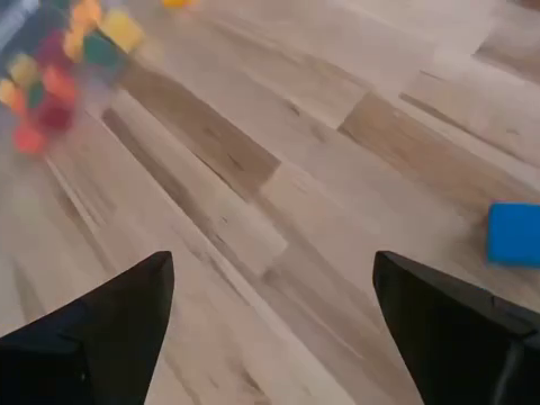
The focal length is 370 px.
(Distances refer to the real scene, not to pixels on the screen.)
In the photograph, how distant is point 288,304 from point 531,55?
0.741ft

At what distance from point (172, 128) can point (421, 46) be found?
0.23 m

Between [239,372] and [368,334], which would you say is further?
[239,372]

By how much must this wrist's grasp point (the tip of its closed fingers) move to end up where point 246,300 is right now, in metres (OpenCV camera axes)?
(-0.020, 0.056, 0.166)

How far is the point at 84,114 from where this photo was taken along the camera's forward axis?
1.391 ft

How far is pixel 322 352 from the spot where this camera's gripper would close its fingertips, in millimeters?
160

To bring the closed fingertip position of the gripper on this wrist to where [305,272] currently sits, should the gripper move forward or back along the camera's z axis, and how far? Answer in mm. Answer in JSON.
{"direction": "forward", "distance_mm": 154}

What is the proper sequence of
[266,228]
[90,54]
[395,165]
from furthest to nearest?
[90,54], [266,228], [395,165]

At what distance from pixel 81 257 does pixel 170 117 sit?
17.0 cm

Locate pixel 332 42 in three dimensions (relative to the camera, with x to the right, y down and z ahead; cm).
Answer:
(5.1, -13.3, 30.7)

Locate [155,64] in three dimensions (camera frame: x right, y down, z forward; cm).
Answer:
(-12.6, -15.2, 39.4)

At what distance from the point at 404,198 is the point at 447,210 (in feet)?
0.09

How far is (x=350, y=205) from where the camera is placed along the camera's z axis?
10.39 inches

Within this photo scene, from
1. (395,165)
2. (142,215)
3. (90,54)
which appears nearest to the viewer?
(395,165)

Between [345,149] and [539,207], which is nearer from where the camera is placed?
[539,207]

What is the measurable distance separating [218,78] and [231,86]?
0.064ft

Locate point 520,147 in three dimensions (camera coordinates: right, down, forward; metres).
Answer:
(0.151, -0.033, 0.231)

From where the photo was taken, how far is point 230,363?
0.27 m

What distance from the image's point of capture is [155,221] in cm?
33.3

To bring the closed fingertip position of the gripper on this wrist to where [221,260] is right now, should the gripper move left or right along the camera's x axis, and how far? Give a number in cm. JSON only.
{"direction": "left", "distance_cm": 4.2}

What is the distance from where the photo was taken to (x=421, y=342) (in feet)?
0.28

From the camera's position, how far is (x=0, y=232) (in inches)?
17.07

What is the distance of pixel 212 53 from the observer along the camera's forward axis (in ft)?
1.19

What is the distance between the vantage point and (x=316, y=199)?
0.904 ft

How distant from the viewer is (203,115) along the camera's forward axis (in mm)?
345

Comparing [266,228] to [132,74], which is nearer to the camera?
[266,228]

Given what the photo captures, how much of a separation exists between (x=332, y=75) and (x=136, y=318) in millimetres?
268
